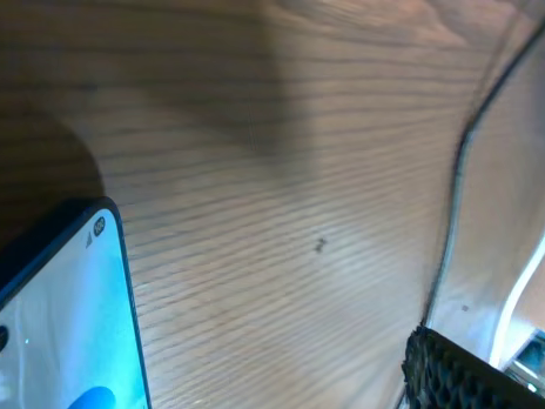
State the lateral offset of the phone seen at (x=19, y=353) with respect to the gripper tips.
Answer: left by 0.038 meters
